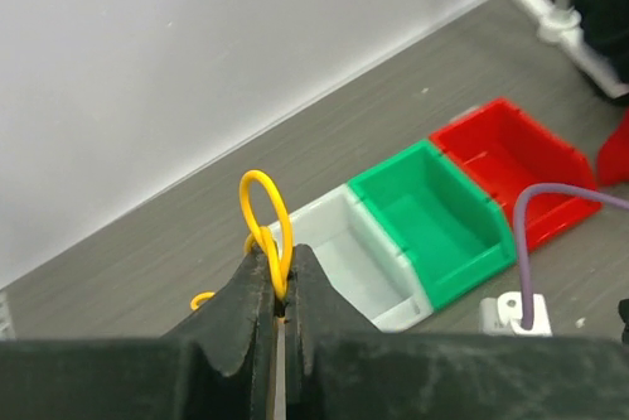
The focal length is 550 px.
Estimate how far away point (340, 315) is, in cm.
9.2
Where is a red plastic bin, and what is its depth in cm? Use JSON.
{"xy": [501, 146], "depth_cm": 74.8}
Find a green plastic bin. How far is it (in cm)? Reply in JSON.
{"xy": [438, 213], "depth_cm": 71.3}
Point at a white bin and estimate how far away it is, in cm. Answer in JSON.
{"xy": [367, 266], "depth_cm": 68.7}
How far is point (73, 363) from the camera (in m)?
0.034
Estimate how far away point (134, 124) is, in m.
0.783
